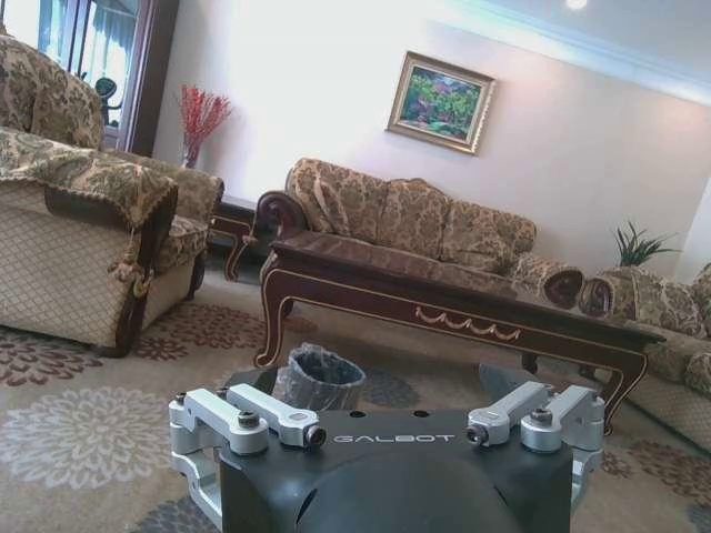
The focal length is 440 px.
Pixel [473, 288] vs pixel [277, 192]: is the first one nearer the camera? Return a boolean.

true

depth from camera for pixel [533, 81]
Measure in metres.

3.68 m

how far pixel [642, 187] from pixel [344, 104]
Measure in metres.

2.77 m

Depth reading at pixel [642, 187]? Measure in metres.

3.93 m

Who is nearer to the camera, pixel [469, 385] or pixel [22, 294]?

pixel [22, 294]

